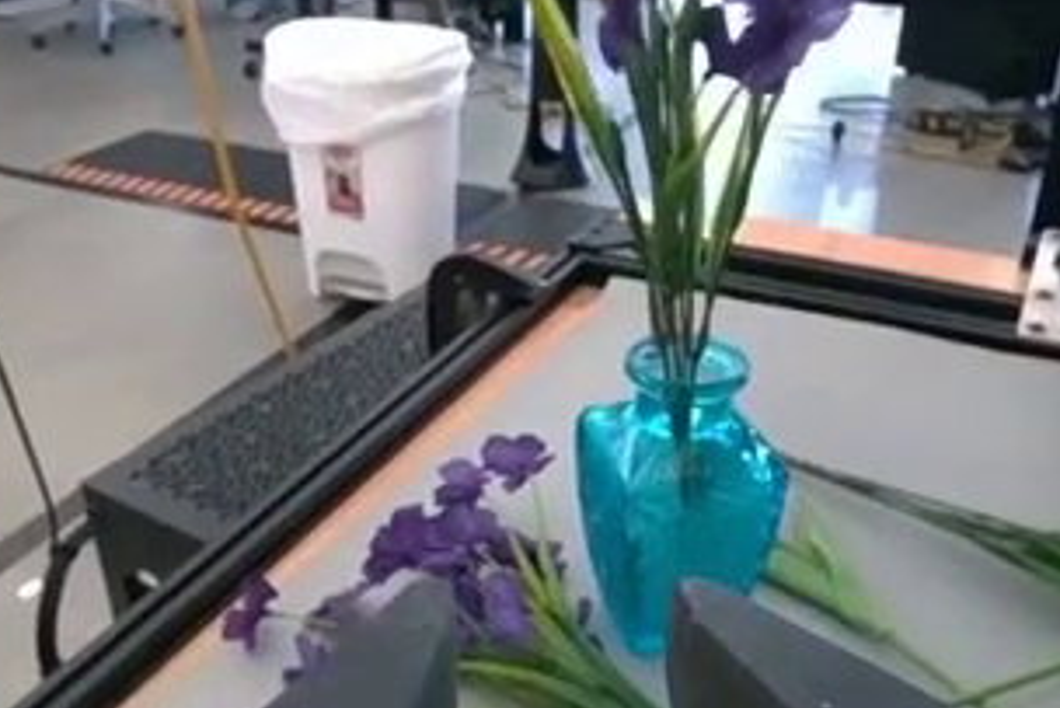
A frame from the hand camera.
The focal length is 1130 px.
Measured side to side, is the white bin larger than 0.52 m?
Answer:
No
The length of the white bin is what?
Answer:
0.65 m
Estimate depth: the white bin.
Answer:
2.45 m
